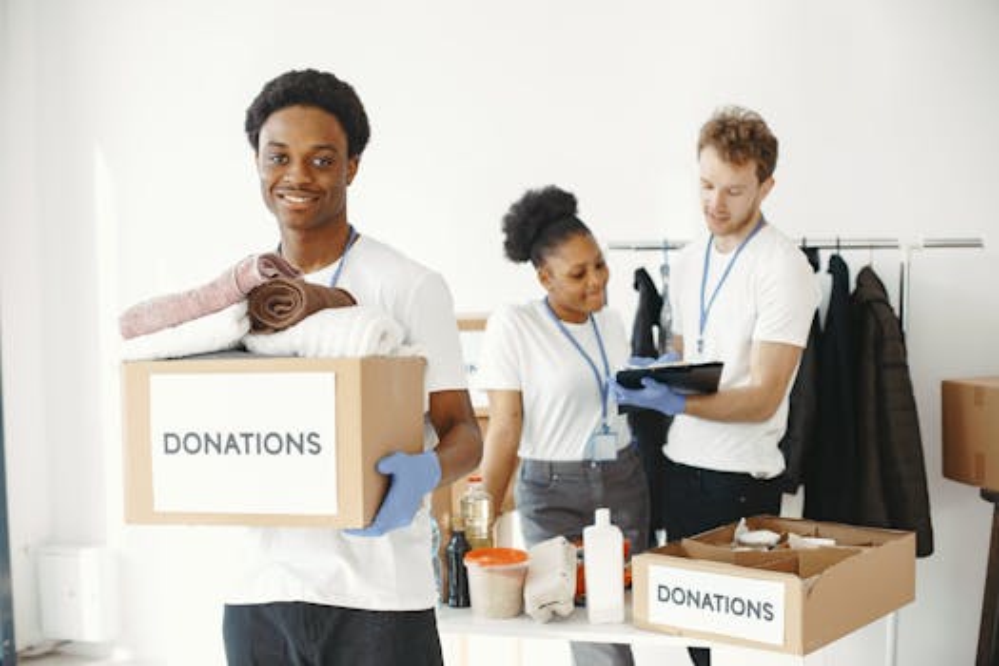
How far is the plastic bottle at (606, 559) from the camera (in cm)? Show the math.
Edges: (602, 508), (605, 623)
True size ≈ 24.9 cm
Size in the image = √((605 − 602)² + (623 − 508)²) = 115 px
Focal length ≈ 1020 px
Depth = focal length × true size ÷ size in the image = 1020 × 24.9 ÷ 115 = 220.9 cm
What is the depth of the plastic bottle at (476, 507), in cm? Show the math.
Edges: (473, 475), (478, 548)
True size ≈ 17.0 cm
Size in the image = √((478 − 473)² + (548 − 475)²) = 73 px
Depth = focal length × true size ÷ size in the image = 1020 × 17.0 ÷ 73 = 237.5 cm
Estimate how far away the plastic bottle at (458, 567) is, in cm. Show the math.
Edges: (458, 524), (457, 608)
True size ≈ 19.0 cm
Size in the image = √((458 − 457)² + (608 − 524)²) = 84 px
Depth = focal length × true size ÷ size in the image = 1020 × 19.0 ÷ 84 = 230.7 cm
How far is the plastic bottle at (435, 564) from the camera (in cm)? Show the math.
Edges: (436, 519), (439, 603)
True size ≈ 19.5 cm
Size in the image = √((439 − 436)² + (603 − 519)²) = 84 px
Depth = focal length × true size ÷ size in the image = 1020 × 19.5 ÷ 84 = 236.8 cm
